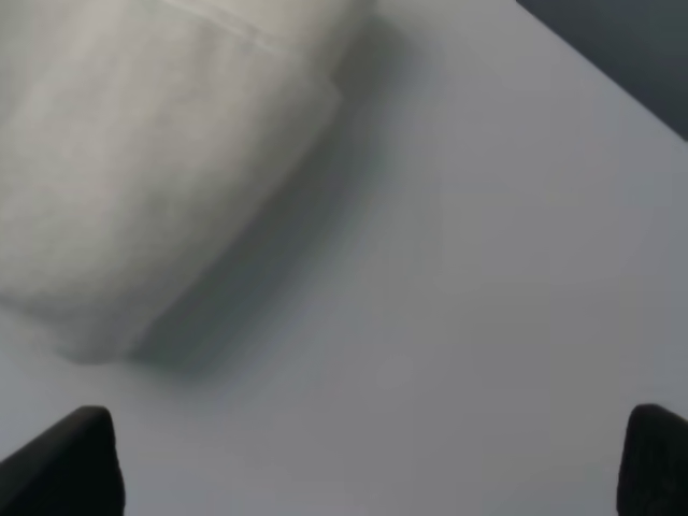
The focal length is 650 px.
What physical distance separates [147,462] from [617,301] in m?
0.257

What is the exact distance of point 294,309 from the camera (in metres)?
0.315

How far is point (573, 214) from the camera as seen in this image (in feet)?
1.175

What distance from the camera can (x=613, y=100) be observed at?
368 mm

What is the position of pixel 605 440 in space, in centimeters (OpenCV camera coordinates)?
(14.2, 9.9, 36.3)

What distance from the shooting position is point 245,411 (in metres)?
0.308

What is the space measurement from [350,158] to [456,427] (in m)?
0.147

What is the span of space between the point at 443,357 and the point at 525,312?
0.052m

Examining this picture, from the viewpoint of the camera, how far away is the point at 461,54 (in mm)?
345

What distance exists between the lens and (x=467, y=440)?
33.9cm

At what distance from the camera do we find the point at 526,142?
353 millimetres

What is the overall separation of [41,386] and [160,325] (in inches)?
2.18

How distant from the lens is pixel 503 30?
0.353m

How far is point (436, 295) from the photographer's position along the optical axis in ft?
1.098

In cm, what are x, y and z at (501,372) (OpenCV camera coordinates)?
(8.1, 5.9, 34.4)

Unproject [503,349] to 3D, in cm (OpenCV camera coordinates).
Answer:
(8.2, 4.7, 34.5)

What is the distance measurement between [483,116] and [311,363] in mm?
157

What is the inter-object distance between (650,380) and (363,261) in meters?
0.181
